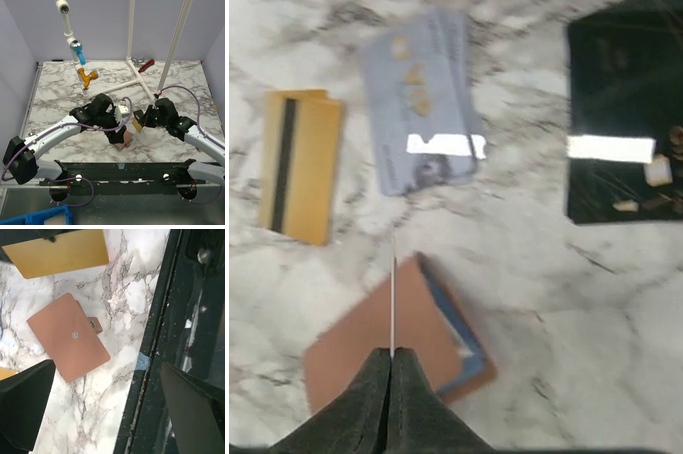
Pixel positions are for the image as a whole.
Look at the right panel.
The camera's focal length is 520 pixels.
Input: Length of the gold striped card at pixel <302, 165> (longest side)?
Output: I make the gold striped card at pixel <302, 165> about 9.2 centimeters.
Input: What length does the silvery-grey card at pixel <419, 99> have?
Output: I'd say 8.6 centimeters.
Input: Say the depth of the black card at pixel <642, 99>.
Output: Roughly 22.2 centimeters from the viewpoint.
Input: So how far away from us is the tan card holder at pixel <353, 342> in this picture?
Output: Somewhere near 29.2 centimeters.
